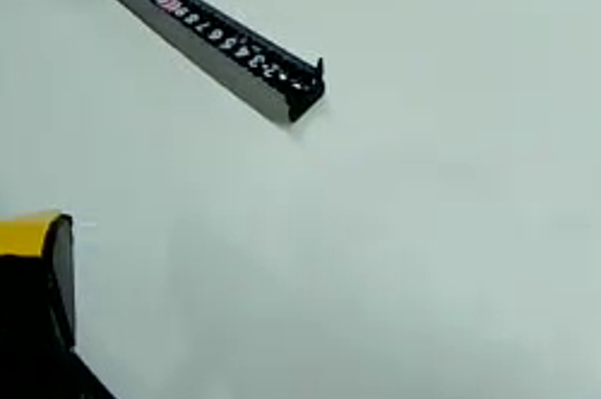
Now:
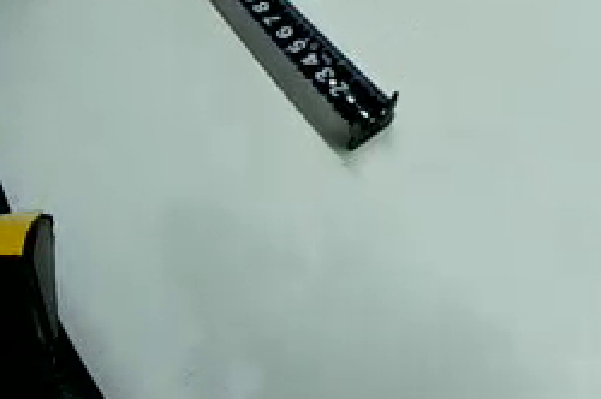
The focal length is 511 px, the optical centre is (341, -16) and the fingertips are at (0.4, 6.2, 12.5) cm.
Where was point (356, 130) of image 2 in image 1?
[294, 102]
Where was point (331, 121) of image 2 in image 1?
[272, 100]
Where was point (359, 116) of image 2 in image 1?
[293, 89]
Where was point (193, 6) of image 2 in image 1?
[132, 33]
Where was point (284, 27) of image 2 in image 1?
[215, 30]
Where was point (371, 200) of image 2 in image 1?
[319, 163]
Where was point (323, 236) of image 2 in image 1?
[283, 210]
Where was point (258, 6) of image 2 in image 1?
[189, 18]
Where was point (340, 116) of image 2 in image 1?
[278, 93]
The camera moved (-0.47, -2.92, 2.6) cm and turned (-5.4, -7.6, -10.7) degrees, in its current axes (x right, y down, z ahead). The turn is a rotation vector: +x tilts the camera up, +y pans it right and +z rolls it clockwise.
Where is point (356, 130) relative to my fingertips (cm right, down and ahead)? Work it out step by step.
Same point in image 1: (294, 102)
Lens distortion: small
With the camera's turn undone = (294, 102) rotated by (5.4, 7.6, 10.7) degrees = (346, 48)
Shift in y = 48 - 130 = -82 px
Pixels from centre = 48 - (-16) = 64 px
Depth = (focal length * move down - pixels from centre * move ahead) / shift = (511 * (-2.92) - 64 * 2.6) / (-82) = (-1492.12 - 166.4) / (-82) = -1658.52 / (-82) = 20.2 cm
Right of the camera = (x - centre x) * depth / focal length = (356 - 341) * 20.2 / 511 = 0.6 cm
Down from the camera = (y - centre y) * depth / focal length = (130 - (-16)) * 20.2 / 511 = 5.8 cm
Offset = (right, down, depth) - fingertips = (0.6, 5.8, 20.2) - (0.4, 6.2, 12.5) = (0.2, -0.4, 7.7) cm
Between the fingers? no
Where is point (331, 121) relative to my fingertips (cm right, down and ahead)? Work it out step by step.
Same point in image 1: (272, 100)
Lens distortion: small
With the camera's turn undone = (272, 100) rotated by (5.4, 7.6, 10.7) degrees = (325, 41)
Shift in y = 41 - 121 = -80 px
Pixels from centre = 41 - (-16) = 57 px
Depth = (focal length * move down - pixels from centre * move ahead) / shift = (511 * (-2.92) - 57 * 2.6) / (-80) = (-1492.12 - 148.2) / (-80) = -1640.32 / (-80) = 20.5 cm
Right of the camera = (x - centre x) * depth / focal length = (331 - 341) * 20.5 / 511 = -0.4 cm
Down from the camera = (y - centre y) * depth / focal length = (121 - (-16)) * 20.5 / 511 = 5.5 cm
Offset = (right, down, depth) - fingertips = (-0.4, 5.5, 20.5) - (0.4, 6.2, 12.5) = (-0.8, -0.7, 8.0) cm
Between the fingers? no
